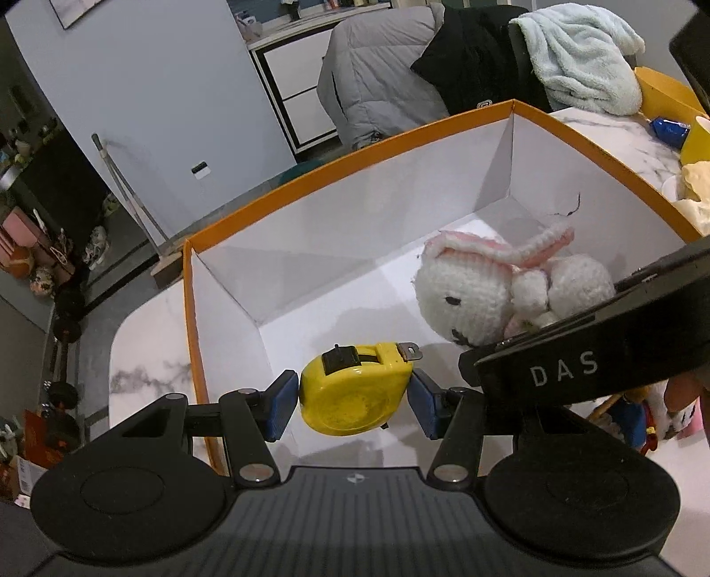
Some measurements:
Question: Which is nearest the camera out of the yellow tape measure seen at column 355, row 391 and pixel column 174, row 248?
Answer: the yellow tape measure seen at column 355, row 391

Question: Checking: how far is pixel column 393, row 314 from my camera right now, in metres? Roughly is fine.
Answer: About 0.27 metres.

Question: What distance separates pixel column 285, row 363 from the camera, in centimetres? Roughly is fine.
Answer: Somewhere near 27 centimetres.

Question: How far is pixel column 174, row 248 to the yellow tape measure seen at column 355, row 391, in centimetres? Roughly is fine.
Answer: Straight line: 167 centimetres.

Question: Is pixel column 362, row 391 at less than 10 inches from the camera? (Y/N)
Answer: Y

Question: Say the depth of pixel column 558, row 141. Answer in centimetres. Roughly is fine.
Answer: Estimated at 20 centimetres.

